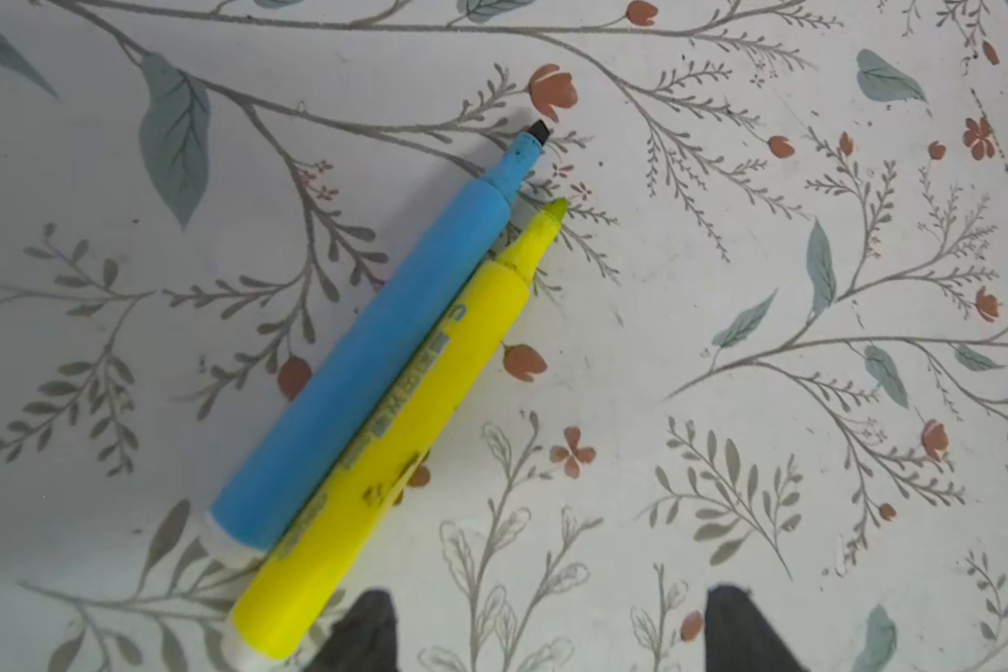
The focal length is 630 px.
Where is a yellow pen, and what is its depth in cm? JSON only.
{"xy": [302, 572], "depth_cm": 13.6}
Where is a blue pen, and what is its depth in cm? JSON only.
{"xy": [289, 463], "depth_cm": 13.9}
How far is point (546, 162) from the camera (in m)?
0.182
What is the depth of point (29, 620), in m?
0.129
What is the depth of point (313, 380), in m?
0.147
